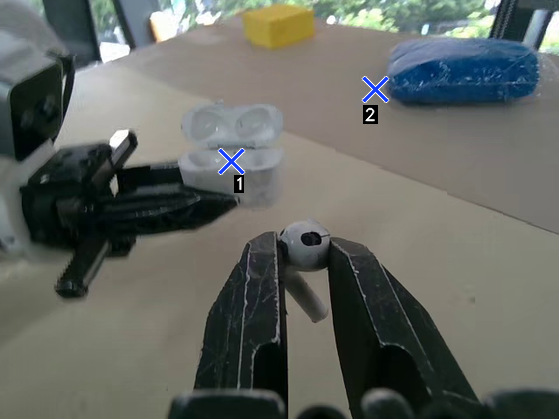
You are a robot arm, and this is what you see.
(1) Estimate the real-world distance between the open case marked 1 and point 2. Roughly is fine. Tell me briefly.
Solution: About 35 centimeters, straight-line.
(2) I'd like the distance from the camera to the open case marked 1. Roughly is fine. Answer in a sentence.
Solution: It's roughly 17 centimeters from the lens.
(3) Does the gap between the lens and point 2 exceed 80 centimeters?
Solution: no
